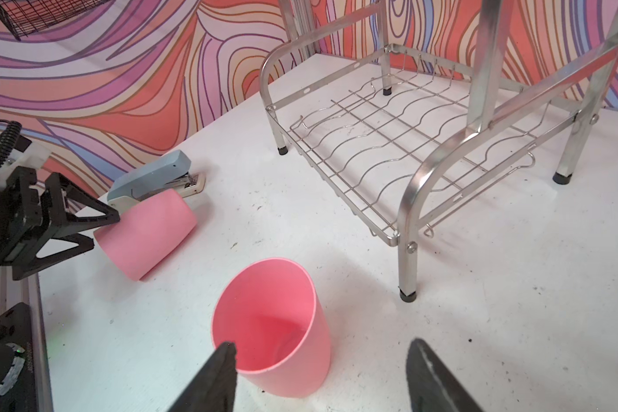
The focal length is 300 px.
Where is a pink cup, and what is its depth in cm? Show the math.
Pixel: (158, 222)
Edges: (130, 209), (167, 254)
Size in pixels = sqrt((167 - 130)^2 + (254 - 209)^2) = 58 px
Real size ≈ 7.4 cm
Distance from the camera = focal length * real size / size in pixels = 300 * 7.4 / 58 = 38.3 cm
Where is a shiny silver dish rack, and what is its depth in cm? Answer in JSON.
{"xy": [411, 139], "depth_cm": 46.0}
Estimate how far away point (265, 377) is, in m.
0.193
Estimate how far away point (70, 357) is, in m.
0.343
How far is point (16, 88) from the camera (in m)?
0.485
